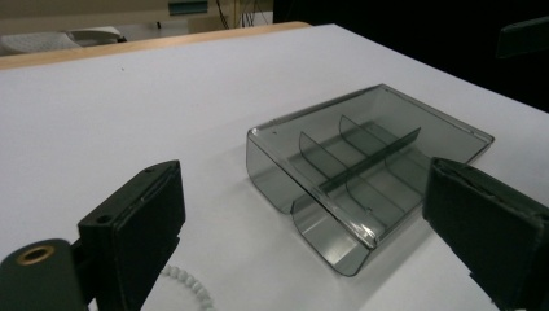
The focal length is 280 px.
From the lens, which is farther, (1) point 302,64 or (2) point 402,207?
(1) point 302,64

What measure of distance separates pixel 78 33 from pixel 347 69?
1.862m

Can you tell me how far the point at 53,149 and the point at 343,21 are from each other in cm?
117.6

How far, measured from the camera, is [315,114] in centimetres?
26.3

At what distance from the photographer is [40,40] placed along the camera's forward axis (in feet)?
4.910

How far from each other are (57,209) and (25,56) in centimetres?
33.7

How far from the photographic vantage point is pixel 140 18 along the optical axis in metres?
1.320

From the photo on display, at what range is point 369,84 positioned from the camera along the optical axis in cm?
41.9

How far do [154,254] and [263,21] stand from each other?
5.837 ft

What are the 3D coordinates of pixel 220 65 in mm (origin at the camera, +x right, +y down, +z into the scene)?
(-79, -132, 411)

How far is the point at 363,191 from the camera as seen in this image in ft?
0.812

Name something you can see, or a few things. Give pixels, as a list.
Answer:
- box (311,220)

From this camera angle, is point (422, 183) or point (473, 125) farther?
point (473, 125)

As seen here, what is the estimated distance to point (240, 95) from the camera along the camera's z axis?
353 millimetres

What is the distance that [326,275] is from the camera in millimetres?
187

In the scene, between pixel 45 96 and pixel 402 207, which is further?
pixel 45 96

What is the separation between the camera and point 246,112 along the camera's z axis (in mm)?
326

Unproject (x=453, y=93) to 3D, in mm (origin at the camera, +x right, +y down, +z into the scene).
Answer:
(276, -95, 431)
